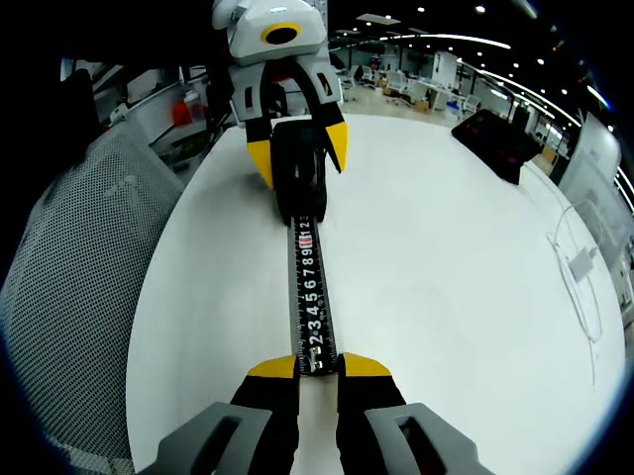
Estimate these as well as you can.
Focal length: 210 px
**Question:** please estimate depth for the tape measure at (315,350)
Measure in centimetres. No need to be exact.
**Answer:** Roughly 12 centimetres.

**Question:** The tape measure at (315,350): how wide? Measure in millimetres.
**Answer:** Something like 26 millimetres.

